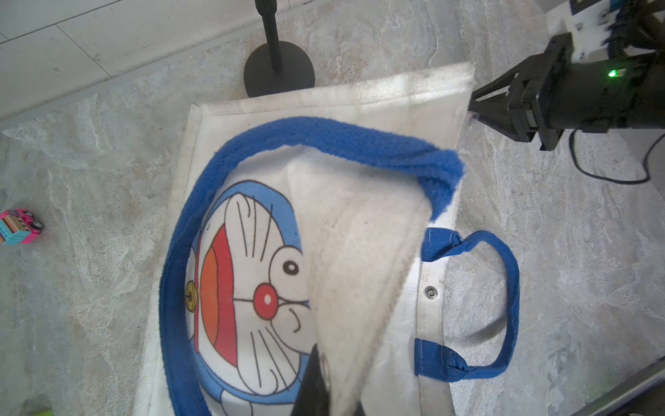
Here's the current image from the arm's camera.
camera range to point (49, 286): 318 mm
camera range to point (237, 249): 134 mm
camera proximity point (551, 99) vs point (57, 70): Point (551, 99)
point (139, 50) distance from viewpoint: 368 mm
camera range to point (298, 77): 361 mm
